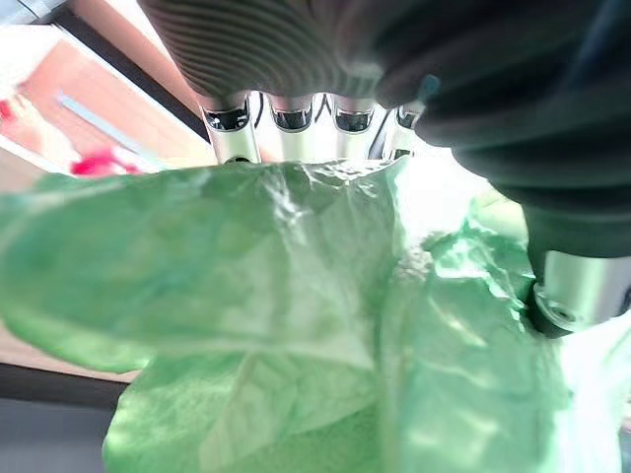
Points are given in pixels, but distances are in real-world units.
Prompt: The spot at (324, 417) to the spot at (356, 204), how far? Reply in plain English.
Response: My estimate is 5.9 centimeters.

Prompt: Estimate depth: the spot at (407, 279). Reply in plain English.
Response: It's about 8.3 centimeters away.

Prompt: Checking: how far is the spot at (324, 417) from my camera right now? Reply in plain English.
Response: Depth: 6.8 centimeters.

Prompt: depth of the spot at (530, 228)
Reply in plain English.
Response: Depth: 6.8 centimeters.

Prompt: How much is the distance from the spot at (557, 274) to the spot at (407, 279)? Reply in plain English.
Response: About 3.3 centimeters, straight-line.

Prompt: how far is the spot at (271, 345) from the spot at (530, 228) in real life
Reply in plain English.
Response: roughly 6.5 centimeters

Prompt: Which is more close to camera, the spot at (356, 204) or the spot at (557, 274)? Reply in plain English.
Response: It looks like the spot at (557, 274) is nearer.

Prompt: What depth would a depth sensor at the camera report for the spot at (271, 345)? Reply in plain English.
Response: That's 7.5 centimeters.

